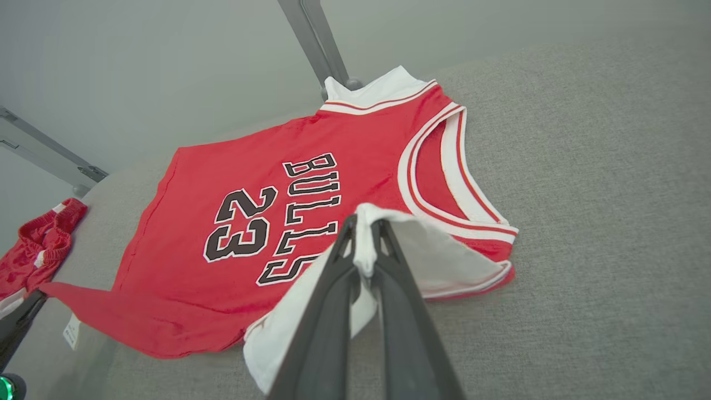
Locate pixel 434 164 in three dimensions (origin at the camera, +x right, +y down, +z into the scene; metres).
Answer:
(0.075, -0.033, 0.262)

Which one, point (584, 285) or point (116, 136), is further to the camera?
point (116, 136)

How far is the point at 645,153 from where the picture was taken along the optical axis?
21.4 centimetres

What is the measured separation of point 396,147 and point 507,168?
0.349 feet

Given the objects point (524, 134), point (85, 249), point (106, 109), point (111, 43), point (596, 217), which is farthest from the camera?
point (106, 109)

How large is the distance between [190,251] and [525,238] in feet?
1.050

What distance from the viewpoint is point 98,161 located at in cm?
98.4

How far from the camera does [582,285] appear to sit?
0.583ft

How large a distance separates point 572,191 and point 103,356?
1.502 feet

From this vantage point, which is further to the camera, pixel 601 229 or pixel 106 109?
pixel 106 109

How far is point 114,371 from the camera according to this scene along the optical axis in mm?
249

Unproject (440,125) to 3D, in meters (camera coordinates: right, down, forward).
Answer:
(0.089, -0.077, 0.288)

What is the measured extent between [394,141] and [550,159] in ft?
0.472

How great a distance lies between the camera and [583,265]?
0.602ft

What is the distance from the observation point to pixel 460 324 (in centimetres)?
18.6

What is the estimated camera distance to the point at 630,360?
151 millimetres

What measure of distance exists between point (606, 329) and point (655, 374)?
0.031m

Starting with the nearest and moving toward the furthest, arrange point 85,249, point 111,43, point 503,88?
1. point 503,88
2. point 85,249
3. point 111,43

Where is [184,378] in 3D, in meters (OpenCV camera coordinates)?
(-0.144, 0.151, 0.224)

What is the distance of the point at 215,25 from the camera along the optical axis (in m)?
0.583

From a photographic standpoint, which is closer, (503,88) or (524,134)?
(524,134)

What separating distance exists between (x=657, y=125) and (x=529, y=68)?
140 mm

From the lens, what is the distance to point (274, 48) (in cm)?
61.9
